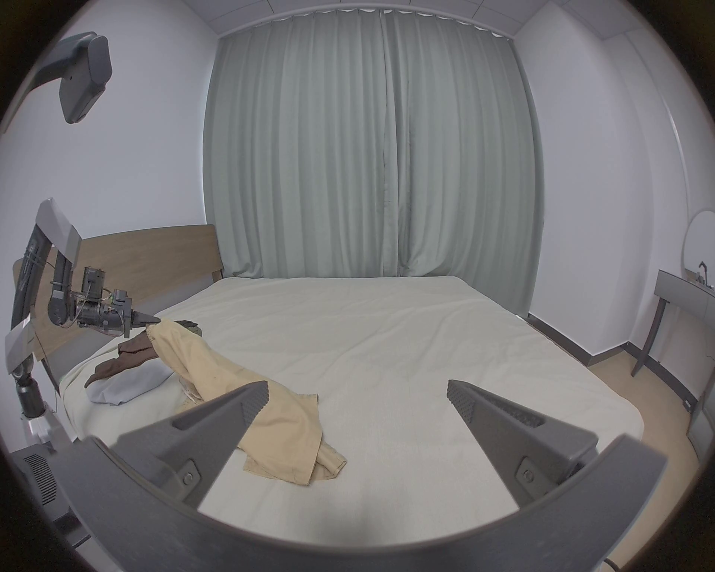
What's the depth to point (221, 314)?
Answer: about 824 millimetres
Find the real distance, not the image one, between point (383, 387) and point (520, 212).
Answer: about 1671 millimetres
Point (450, 304) is how far from point (370, 335)?
Answer: about 498 millimetres
what is distance of point (383, 387) to the camera
Answer: about 432 millimetres
Distance of point (221, 314) relative to point (495, 132)?
Answer: about 2197 millimetres
I'd like the distance from the camera to point (276, 328).
Answer: about 725 millimetres
